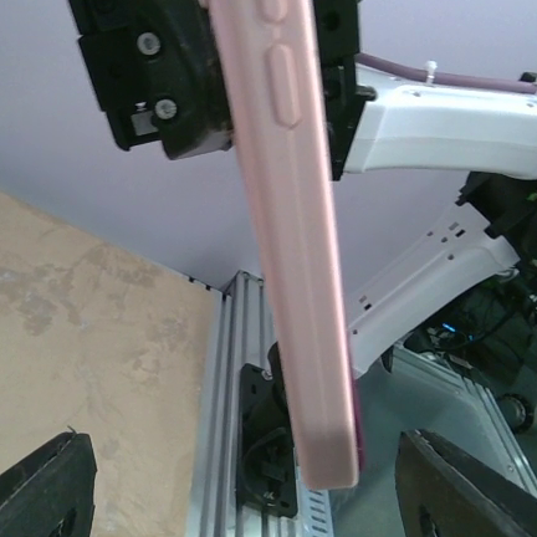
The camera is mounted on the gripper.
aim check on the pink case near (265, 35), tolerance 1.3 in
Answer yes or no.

No.

